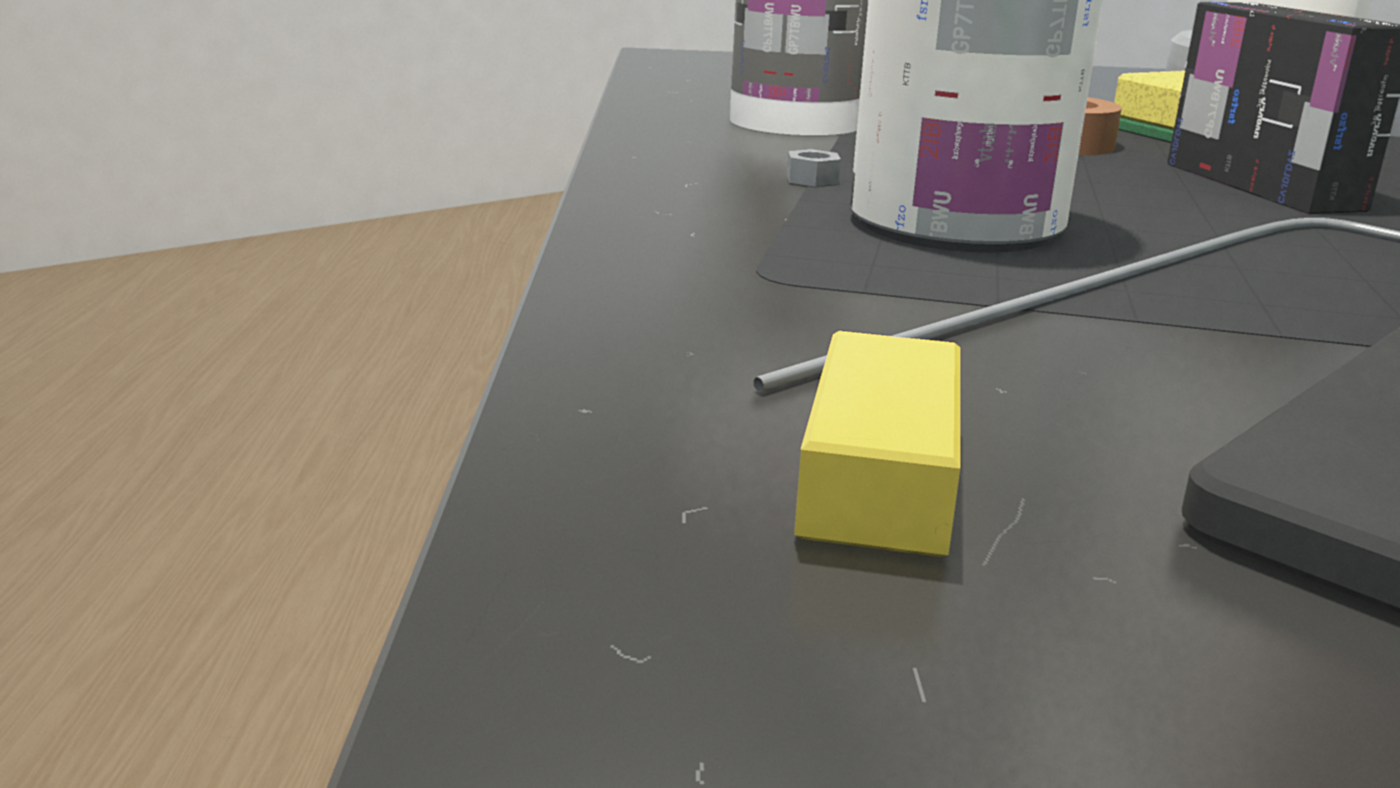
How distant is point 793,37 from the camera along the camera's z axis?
551 mm

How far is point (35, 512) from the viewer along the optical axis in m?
1.885

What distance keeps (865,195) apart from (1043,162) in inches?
2.29

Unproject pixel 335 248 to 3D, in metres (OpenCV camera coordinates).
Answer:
(-0.972, -0.388, 3.243)

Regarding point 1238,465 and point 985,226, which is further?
point 985,226

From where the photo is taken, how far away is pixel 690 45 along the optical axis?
13.357 feet

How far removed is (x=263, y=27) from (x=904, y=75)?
10.307ft

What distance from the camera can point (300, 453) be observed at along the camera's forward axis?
211.0 centimetres

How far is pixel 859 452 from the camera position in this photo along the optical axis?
0.209 metres

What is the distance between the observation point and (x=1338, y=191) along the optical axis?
1.509ft

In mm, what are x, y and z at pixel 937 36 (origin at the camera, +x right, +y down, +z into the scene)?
(72, -109, 370)

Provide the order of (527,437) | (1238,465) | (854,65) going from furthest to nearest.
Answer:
(854,65), (527,437), (1238,465)

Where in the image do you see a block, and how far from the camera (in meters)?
(883, 446), 0.210 meters

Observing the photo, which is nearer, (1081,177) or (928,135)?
(928,135)

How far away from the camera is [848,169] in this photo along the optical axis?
502 millimetres

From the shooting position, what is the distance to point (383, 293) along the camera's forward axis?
291.7cm

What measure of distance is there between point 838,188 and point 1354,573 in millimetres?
293

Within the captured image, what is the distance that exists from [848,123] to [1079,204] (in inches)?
5.76
